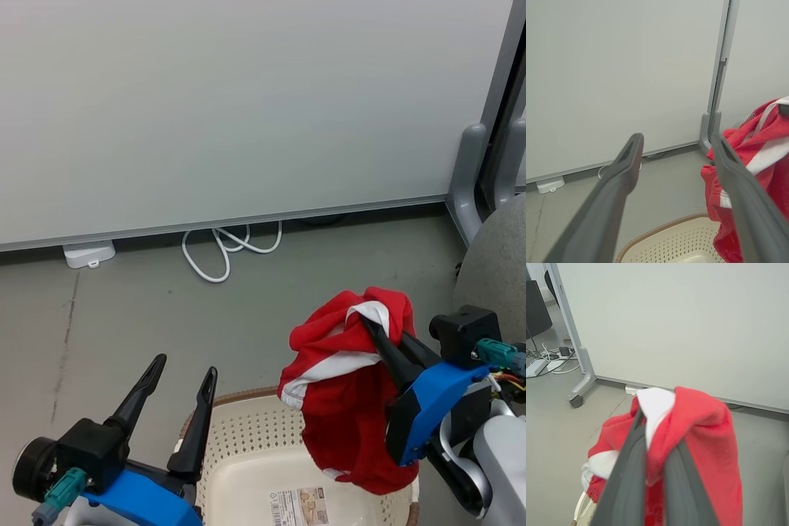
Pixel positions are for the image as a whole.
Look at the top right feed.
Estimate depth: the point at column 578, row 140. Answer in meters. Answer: 0.727 m, roughly.
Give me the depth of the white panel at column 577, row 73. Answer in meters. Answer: Close to 0.616 m.
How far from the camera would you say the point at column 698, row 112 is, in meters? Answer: Maybe 0.866 m.
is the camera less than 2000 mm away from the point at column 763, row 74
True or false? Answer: True
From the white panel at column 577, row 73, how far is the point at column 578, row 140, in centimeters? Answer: roughly 25.4 cm
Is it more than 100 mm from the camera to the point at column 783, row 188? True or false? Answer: True
